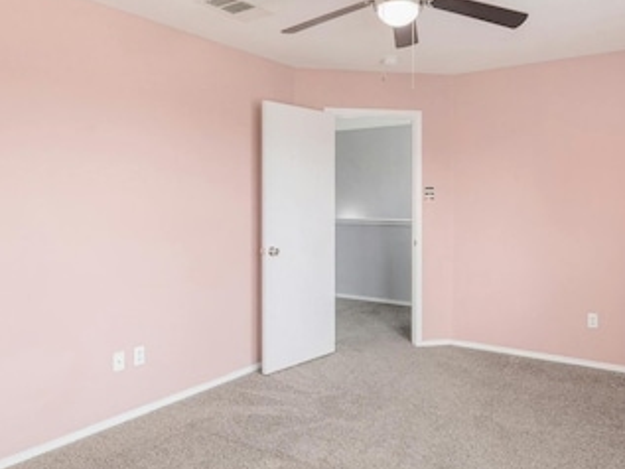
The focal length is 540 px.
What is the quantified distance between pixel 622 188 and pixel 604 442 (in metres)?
1.90

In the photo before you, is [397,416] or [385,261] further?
[385,261]

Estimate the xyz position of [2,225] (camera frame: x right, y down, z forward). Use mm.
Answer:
(-1520, -65, 2843)

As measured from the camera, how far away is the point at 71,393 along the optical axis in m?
3.22

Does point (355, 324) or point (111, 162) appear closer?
point (111, 162)

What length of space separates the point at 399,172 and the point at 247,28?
3500mm

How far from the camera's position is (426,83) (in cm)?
460

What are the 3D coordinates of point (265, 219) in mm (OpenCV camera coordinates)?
(-336, -133, 4127)

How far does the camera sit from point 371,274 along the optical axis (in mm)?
6839

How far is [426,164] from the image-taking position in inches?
185

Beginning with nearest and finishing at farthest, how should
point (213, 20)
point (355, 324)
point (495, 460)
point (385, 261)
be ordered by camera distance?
point (495, 460) < point (213, 20) < point (355, 324) < point (385, 261)

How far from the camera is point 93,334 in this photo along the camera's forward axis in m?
3.29

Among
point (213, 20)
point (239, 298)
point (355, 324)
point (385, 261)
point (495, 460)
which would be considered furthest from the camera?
point (385, 261)

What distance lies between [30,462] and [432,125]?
12.0 ft

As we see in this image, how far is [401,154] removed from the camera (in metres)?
6.52

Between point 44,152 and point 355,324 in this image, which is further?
point 355,324

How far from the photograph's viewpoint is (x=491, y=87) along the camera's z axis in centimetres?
440

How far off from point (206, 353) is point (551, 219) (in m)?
2.83

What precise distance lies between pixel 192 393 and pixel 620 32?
376 centimetres

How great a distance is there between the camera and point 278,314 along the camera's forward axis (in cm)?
426

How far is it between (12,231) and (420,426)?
244 centimetres

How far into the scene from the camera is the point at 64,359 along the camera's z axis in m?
3.16

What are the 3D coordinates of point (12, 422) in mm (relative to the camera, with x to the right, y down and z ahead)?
(-1484, 921, 2979)
